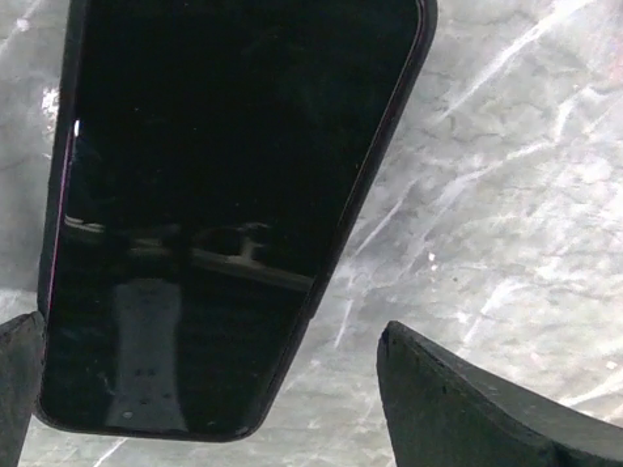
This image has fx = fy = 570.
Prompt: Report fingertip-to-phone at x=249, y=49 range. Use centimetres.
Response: 7.0

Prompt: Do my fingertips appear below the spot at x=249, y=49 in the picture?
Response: yes

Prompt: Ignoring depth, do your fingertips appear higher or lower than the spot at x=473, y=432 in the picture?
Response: higher

